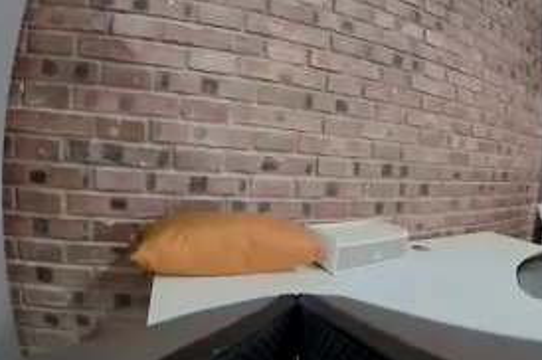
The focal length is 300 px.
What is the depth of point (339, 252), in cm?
64.0
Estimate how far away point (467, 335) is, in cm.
6.5
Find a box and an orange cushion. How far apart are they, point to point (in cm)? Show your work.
Box: at (355, 246), depth: about 66.3 cm
Orange cushion: at (188, 242), depth: about 52.3 cm
Difference across the image: about 33.5 cm
Depth difference = 66.3 - 52.3 = 14.0 cm
Total distance = sqrt(difference across the image^2 + depth difference^2) = sqrt(33.5^2 + 14.0^2) = 36.3 cm
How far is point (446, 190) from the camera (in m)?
1.046
